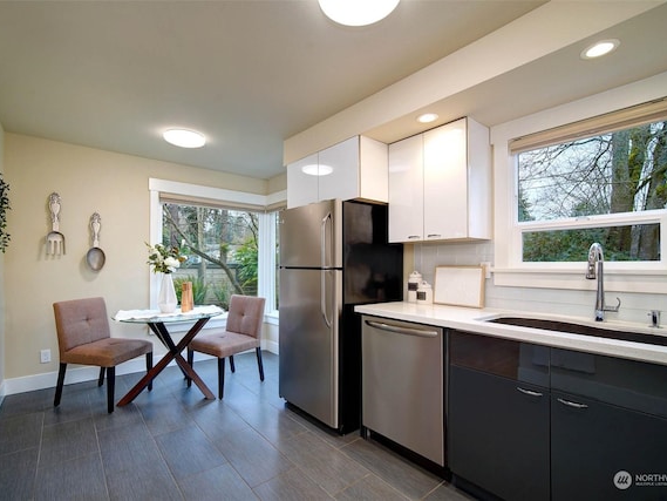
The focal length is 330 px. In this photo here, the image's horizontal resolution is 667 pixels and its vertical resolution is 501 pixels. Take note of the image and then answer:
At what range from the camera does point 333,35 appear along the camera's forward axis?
68.7 inches

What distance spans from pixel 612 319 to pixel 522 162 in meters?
1.12

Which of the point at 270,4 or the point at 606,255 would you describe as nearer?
the point at 270,4

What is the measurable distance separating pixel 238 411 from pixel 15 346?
7.28 ft

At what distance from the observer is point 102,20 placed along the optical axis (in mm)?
1609

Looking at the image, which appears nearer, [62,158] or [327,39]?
[327,39]

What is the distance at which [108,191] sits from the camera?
3464mm

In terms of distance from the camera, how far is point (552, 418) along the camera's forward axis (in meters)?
1.46

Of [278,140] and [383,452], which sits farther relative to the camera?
[278,140]

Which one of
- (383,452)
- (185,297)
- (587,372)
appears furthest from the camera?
(185,297)

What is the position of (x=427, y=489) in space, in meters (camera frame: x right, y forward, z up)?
(0.51, 1.80, -1.30)

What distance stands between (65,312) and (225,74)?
95.3 inches

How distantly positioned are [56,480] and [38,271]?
2.11m

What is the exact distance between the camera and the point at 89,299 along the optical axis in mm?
3075

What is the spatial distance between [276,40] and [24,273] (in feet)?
10.5

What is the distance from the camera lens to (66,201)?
3.22 meters

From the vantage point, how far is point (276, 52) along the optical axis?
1873 mm

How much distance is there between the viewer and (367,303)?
2534 mm

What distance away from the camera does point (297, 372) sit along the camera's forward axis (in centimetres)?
267

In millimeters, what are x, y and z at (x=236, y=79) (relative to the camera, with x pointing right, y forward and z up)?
(-645, 2147, 1127)

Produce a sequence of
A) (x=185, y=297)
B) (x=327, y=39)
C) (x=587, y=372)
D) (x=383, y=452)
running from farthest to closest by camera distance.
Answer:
(x=185, y=297)
(x=383, y=452)
(x=327, y=39)
(x=587, y=372)

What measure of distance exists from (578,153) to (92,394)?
4.32m

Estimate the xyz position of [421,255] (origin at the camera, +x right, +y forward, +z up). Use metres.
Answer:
(0.73, 2.75, -0.04)
